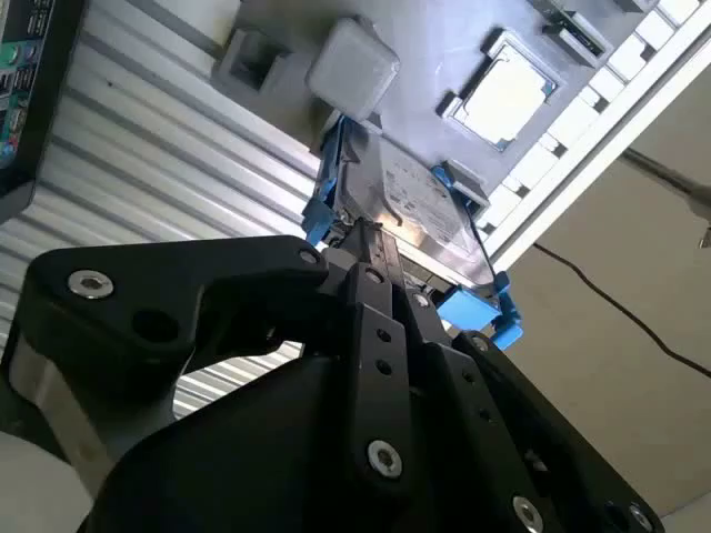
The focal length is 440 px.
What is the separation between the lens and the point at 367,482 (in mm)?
61

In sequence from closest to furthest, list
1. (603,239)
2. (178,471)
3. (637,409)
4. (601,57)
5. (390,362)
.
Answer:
(178,471) → (390,362) → (601,57) → (603,239) → (637,409)

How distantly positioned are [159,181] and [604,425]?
198.3 cm

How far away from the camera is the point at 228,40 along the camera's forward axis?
0.942ft

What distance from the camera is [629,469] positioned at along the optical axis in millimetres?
1947

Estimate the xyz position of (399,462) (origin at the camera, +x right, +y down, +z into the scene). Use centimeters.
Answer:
(0.7, 3.0, 6.6)

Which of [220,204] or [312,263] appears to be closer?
[312,263]

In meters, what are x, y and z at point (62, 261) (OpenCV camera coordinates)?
(-0.049, 0.000, 0.073)

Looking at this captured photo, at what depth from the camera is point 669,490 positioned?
2.055 metres

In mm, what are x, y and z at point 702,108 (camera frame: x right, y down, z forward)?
(867, -388, 1081)

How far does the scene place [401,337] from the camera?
0.099 m

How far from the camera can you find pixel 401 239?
0.657ft

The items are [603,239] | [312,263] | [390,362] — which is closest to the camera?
[390,362]

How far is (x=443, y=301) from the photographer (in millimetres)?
208

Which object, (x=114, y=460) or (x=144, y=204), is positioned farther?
(x=144, y=204)

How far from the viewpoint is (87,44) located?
11.36 inches

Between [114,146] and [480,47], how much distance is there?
0.879 feet

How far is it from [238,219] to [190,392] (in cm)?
22.1

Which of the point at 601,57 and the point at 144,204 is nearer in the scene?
the point at 601,57

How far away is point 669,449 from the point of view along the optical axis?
73.47 inches

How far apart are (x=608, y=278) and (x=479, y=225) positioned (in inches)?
47.87

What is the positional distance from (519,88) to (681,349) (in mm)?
1674

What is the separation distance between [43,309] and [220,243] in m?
0.038
